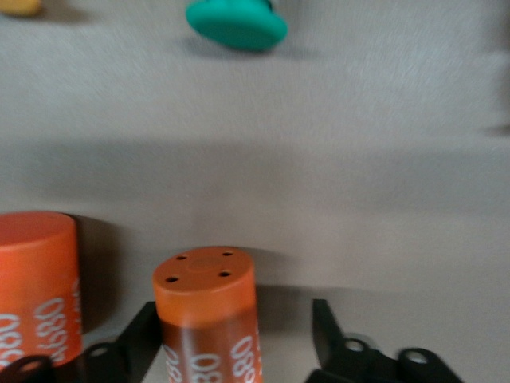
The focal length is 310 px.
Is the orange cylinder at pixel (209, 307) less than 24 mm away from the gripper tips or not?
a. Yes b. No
b
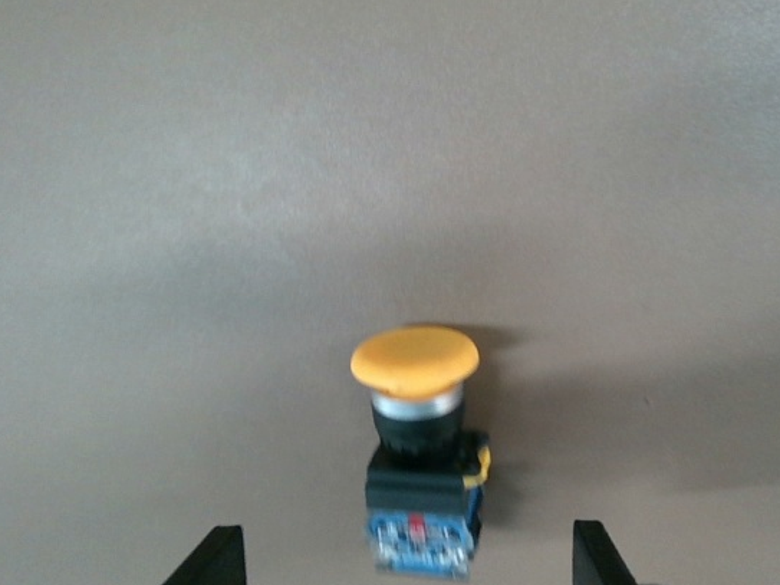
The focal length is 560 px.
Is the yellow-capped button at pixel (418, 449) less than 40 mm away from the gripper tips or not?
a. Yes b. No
a
